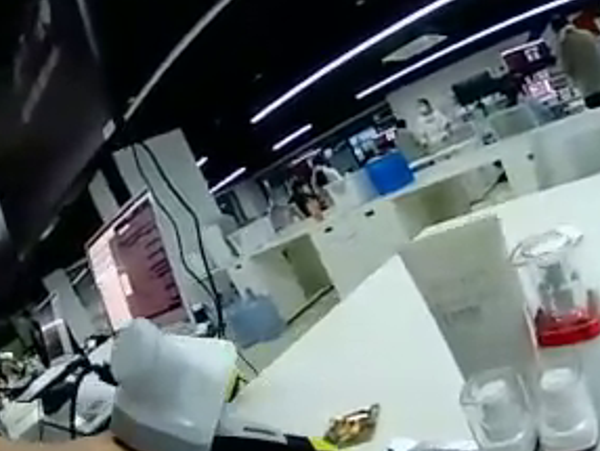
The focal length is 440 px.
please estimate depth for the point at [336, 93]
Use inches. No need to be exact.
approx. 216 in
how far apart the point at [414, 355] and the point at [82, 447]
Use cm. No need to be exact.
approx. 41 cm
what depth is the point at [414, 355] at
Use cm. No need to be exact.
approx. 52 cm
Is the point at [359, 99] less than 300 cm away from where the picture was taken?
nope
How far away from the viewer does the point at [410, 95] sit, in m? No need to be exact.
approx. 5.40 m
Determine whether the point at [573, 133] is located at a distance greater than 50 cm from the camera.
yep
